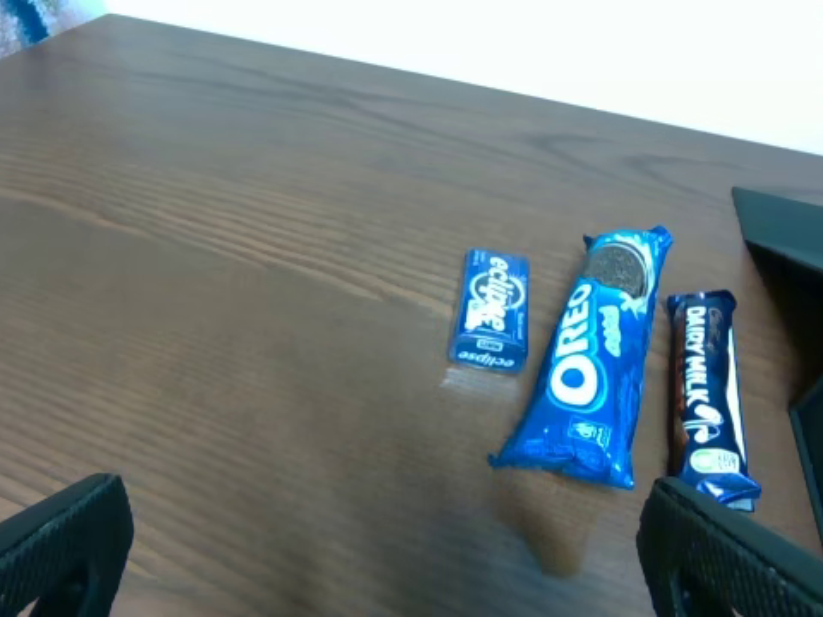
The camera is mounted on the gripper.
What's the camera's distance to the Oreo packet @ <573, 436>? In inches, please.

Roughly 9.2 inches.

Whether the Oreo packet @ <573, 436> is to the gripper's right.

yes

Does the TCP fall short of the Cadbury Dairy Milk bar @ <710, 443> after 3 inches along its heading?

yes

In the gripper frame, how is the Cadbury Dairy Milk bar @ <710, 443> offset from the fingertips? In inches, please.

You'd move 5.8 inches to the right, 3.6 inches down and 5.0 inches forward.

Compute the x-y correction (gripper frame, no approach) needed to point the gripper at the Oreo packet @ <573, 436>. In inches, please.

To center the Oreo packet @ <573, 436> on the tool axis, the gripper moves 3.2 inches to the right and 3.1 inches down.

